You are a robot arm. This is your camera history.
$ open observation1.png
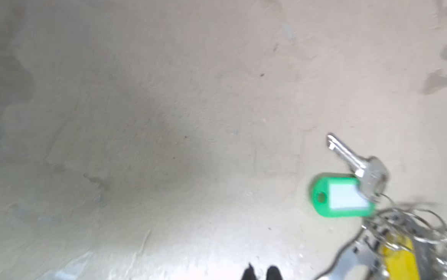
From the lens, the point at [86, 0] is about 12.2 centimetres away.
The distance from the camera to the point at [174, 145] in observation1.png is 13.5 centimetres.
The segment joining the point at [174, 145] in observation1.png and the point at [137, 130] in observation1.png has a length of 1.8 centimetres.
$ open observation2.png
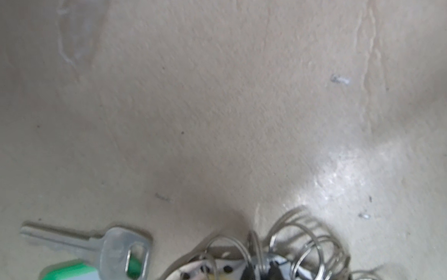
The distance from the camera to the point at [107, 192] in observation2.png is 11.0 centimetres.
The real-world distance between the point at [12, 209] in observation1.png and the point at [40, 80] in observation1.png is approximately 5.3 centimetres.
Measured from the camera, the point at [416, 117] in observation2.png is 8.2 centimetres away.
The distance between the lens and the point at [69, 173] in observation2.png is 10.9 centimetres.
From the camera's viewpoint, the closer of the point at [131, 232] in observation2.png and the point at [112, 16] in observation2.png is the point at [112, 16] in observation2.png.
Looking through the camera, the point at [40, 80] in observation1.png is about 12.2 centimetres away.
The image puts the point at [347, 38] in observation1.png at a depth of 14.7 centimetres.
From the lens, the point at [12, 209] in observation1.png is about 12.5 centimetres away.
